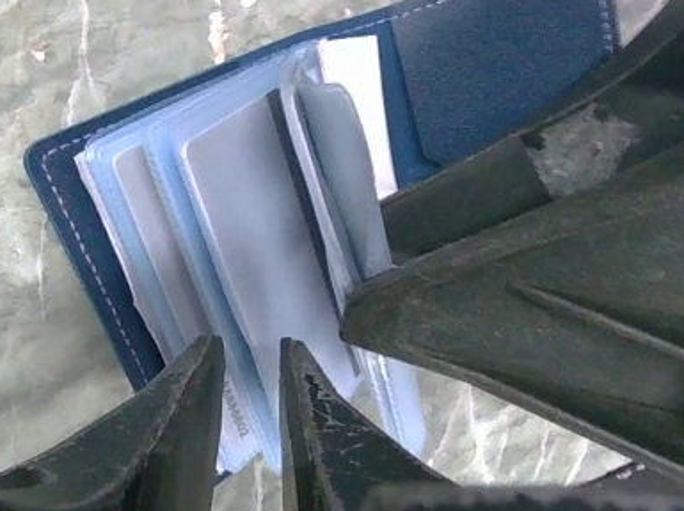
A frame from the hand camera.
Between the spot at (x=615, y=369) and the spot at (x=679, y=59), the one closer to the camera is the spot at (x=615, y=369).
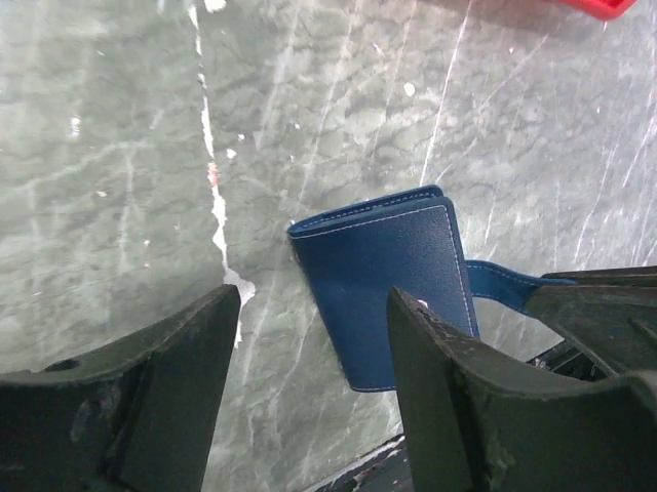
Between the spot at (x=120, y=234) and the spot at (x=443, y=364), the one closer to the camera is the spot at (x=443, y=364).
